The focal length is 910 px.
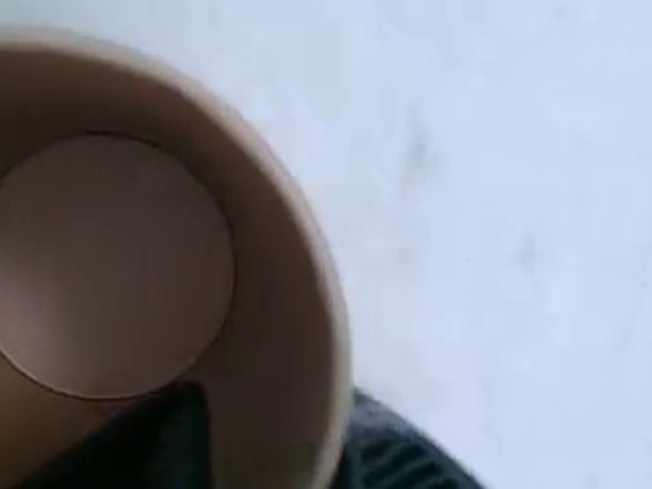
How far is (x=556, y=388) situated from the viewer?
19.2 centimetres

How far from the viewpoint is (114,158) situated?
16.1 centimetres

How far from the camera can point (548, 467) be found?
0.638 feet

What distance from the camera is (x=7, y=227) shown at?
162 mm

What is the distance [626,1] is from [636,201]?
3.9 cm

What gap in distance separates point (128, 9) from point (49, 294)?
56 millimetres

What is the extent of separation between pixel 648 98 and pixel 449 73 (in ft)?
0.131

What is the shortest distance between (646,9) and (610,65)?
1.2 cm

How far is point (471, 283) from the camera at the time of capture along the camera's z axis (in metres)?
0.187

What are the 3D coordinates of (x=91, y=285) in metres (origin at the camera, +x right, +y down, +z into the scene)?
(-0.044, 0.008, 0.166)

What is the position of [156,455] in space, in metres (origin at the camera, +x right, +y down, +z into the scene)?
(-0.022, 0.027, 0.116)

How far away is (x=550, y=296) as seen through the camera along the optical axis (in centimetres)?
18.9

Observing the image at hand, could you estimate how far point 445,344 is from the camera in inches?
7.41

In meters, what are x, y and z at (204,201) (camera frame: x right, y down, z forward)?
(-0.022, -0.008, 0.166)

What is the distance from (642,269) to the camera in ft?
0.625

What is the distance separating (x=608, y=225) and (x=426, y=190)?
0.038 m

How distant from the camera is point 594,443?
19.5cm
